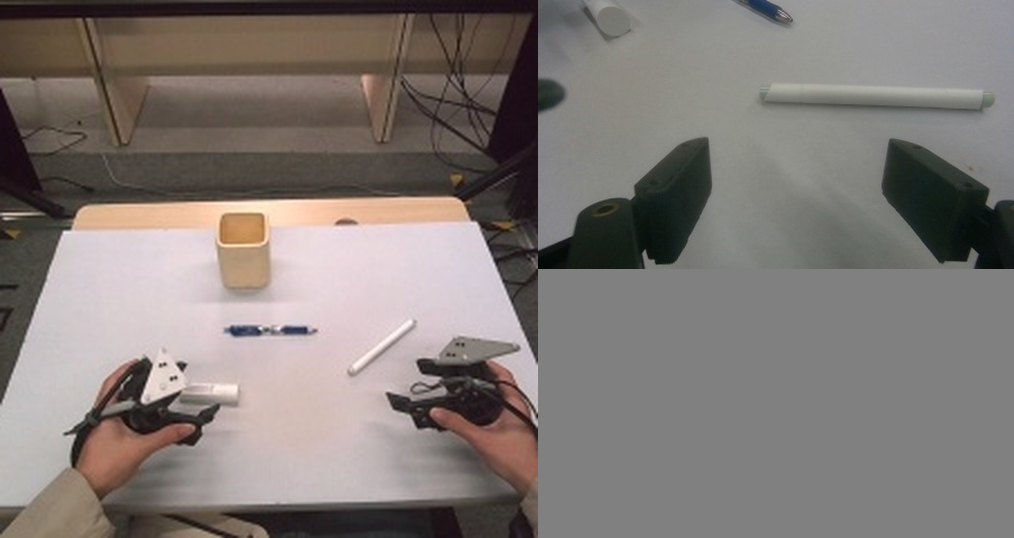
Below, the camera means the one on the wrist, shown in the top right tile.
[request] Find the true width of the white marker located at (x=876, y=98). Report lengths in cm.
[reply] Approximately 1.2 cm.
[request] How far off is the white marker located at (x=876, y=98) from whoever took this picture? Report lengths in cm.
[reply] Approximately 15.6 cm.
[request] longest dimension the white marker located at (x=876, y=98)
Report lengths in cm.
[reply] Approximately 14.6 cm.
